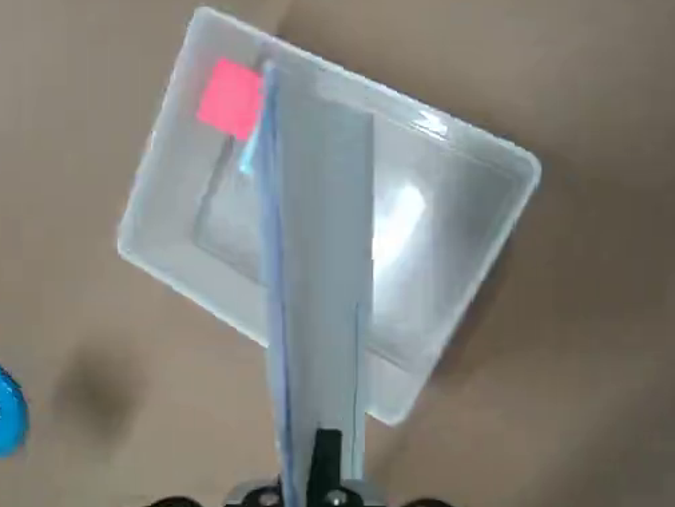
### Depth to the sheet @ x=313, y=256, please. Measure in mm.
I'd say 135 millimetres.

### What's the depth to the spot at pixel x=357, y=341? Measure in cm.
It's 20.1 centimetres away.

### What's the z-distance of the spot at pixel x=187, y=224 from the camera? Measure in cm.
58.9 centimetres from the camera.

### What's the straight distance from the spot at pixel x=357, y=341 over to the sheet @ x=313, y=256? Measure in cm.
approx 7.5 centimetres

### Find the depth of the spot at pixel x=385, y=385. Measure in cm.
The depth is 46.9 centimetres.

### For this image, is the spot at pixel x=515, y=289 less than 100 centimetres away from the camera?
Yes

